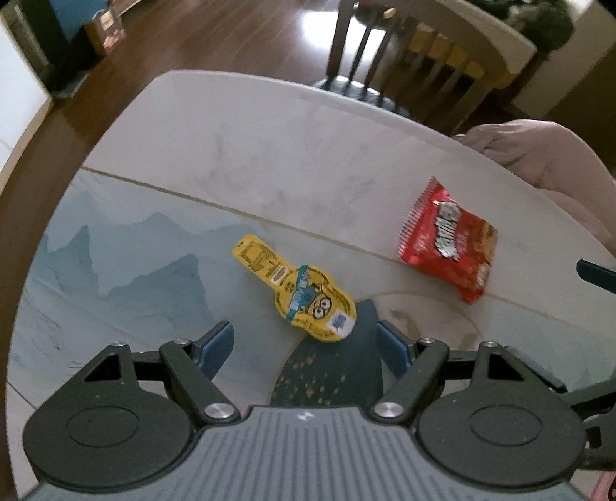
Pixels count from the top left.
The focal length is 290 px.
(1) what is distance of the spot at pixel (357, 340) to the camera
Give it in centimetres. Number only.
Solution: 24.7
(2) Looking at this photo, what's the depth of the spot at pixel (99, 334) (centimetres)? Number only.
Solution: 22.0
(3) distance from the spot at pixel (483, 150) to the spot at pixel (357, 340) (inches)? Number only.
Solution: 23.6
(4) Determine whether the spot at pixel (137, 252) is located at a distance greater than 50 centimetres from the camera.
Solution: No.
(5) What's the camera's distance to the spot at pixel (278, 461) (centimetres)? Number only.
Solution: 4.5
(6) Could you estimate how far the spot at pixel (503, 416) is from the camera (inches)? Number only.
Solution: 1.9
